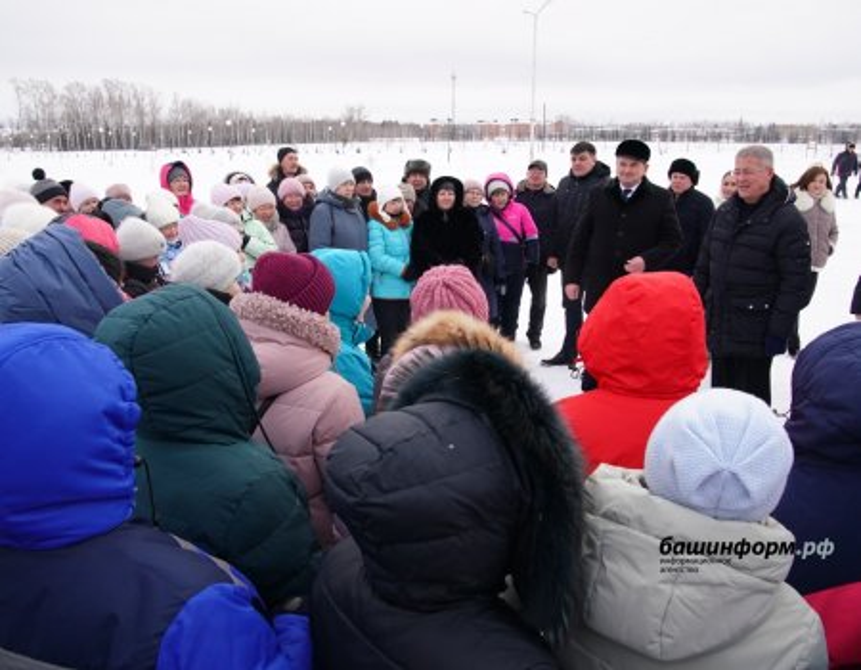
Longest visible extent of the fur trimmed hood at <534, 473>? (in metres) Tell me briefly.
Answer: It comes to about 0.44 metres.
From this photo, how wide is the white knit hat at <720, 456>? (in metres) Tell me briefly.
Answer: Around 0.23 metres, I'd say.
Depth to the green winter coat at <209, 439>, please. (in metres) Tell me briefly.
Answer: Estimated at 1.71 metres.
Give me the depth of the fur trimmed hood at <534, 473>. (in metres) Tell me briefly.
Answer: It's roughly 1.38 metres from the lens.
